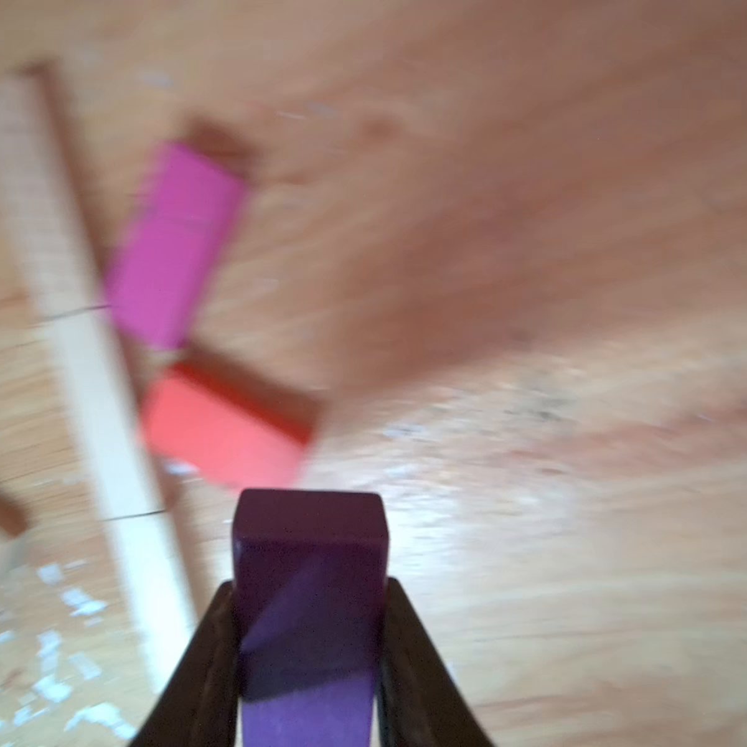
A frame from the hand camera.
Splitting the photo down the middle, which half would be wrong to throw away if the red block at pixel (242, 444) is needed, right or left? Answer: left
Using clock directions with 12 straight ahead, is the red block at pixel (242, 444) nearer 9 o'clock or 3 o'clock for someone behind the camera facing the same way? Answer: 9 o'clock
